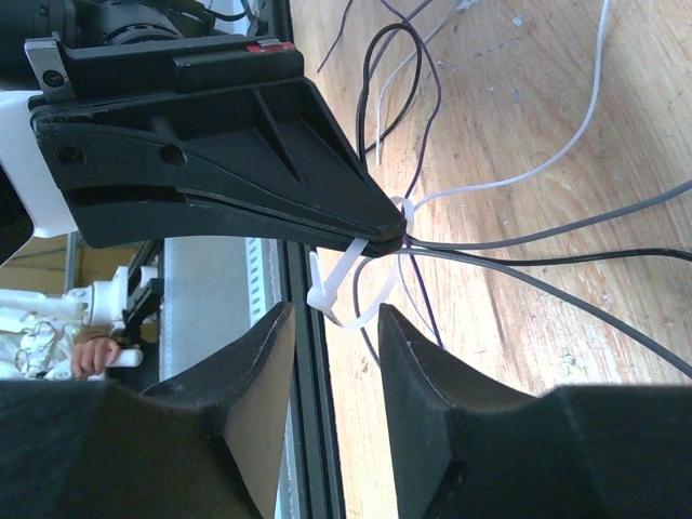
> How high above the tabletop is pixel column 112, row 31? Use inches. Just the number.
6.6
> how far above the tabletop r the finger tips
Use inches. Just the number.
4.0
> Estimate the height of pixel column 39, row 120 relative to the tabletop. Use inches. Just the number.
7.5
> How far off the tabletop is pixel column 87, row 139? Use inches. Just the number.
7.0
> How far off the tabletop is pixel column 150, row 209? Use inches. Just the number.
6.1
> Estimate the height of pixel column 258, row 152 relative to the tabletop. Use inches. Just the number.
4.8
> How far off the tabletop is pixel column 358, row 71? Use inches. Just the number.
0.0
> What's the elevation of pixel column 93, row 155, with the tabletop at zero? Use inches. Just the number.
6.9
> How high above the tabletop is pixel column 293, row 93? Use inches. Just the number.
4.3
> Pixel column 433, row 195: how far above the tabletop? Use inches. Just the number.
0.0
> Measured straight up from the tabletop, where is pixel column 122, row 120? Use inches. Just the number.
6.6
